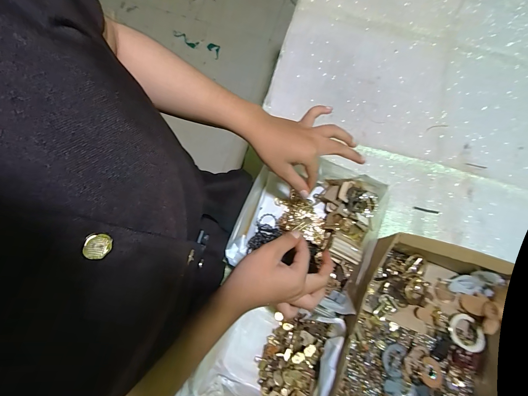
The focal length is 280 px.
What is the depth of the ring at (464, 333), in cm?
41.0
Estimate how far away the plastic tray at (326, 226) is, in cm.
43.3
